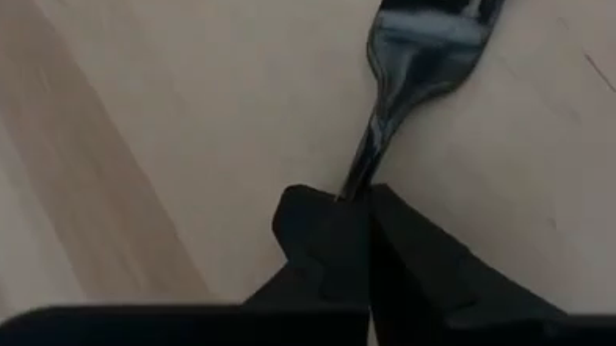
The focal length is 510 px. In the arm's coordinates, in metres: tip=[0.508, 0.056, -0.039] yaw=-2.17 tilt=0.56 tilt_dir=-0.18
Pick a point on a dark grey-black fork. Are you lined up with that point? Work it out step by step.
Dark grey-black fork: pixel (433, 27)
Going straight down, the gripper lands at: (384, 217)
Offset right in the picture: about 0.013 m
Offset up in the picture: about 0.039 m
Picture right, in the arm's axes = (cos(yaw), sin(yaw)) = (cos(-2.17), sin(-2.17)) = (-0.564, -0.826)
Picture up, in the arm's axes = (-sin(yaw), cos(yaw)) = (0.826, -0.564)
Move = offset right * picture right + offset up * picture up = 0.013 * (-0.564, -0.826) + 0.039 * (0.826, -0.564) = (0.025, -0.033) m
Goal = tip + move = (0.508, 0.056) + (0.025, -0.033) = (0.533, 0.023) m
Length of the move = sqrt(0.025^2 + (-0.033)^2) = 0.041 m
Lined up (within 0.02 m)? 0.041 >= 0.02, so no
